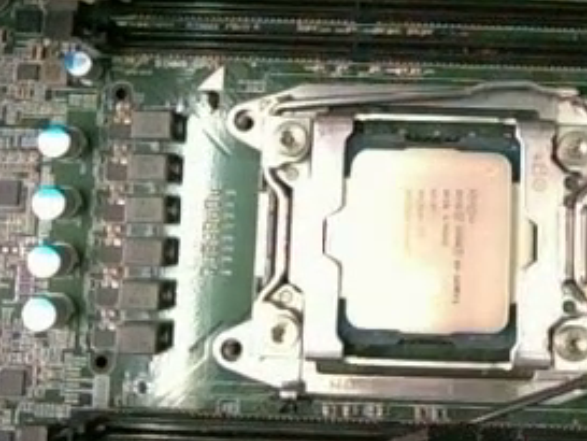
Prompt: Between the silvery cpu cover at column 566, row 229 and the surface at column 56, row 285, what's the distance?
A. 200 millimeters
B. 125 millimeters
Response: B

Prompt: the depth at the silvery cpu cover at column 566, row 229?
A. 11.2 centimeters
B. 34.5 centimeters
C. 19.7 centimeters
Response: C

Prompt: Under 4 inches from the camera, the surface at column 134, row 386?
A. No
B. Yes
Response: A

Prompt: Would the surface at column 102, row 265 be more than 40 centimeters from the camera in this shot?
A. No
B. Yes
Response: A

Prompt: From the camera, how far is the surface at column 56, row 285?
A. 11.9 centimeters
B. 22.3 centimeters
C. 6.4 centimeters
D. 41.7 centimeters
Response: B

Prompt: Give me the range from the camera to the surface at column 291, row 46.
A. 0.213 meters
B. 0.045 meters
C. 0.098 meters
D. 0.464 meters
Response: A

